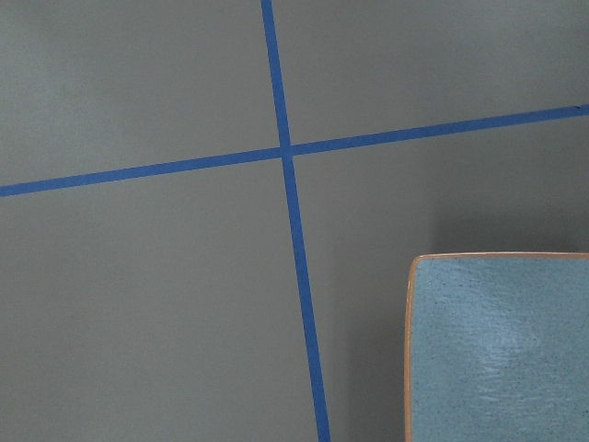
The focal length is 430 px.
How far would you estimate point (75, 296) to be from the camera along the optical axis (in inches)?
15.12

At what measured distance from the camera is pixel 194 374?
37.1cm

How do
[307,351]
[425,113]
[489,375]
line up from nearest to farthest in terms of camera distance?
[489,375], [307,351], [425,113]

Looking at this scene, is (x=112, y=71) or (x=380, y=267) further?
(x=112, y=71)

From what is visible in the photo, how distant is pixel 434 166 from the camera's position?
38.6 centimetres

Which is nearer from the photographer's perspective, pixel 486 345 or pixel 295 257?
pixel 486 345

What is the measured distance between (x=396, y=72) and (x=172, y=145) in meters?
0.22

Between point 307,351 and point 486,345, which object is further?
point 307,351

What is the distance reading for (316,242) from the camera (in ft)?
1.25

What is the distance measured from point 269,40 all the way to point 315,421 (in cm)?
34.9

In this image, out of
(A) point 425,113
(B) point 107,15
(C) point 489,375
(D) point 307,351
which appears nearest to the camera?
(C) point 489,375

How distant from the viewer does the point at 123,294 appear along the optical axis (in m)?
0.38

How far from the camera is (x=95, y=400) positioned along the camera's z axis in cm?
37.1

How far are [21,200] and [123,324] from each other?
6.03 inches

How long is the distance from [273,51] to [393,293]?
251 mm

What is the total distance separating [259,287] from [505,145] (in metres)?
0.26

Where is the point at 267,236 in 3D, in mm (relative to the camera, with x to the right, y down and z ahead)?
(-24, 12, 384)

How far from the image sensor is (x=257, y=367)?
369 mm

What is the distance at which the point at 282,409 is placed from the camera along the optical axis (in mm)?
364

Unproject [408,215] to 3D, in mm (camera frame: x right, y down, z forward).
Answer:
(101, -6, 381)

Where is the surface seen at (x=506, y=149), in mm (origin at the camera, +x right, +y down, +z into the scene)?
(192, -66, 386)

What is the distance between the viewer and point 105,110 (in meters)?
0.41

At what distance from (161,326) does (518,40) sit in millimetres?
420
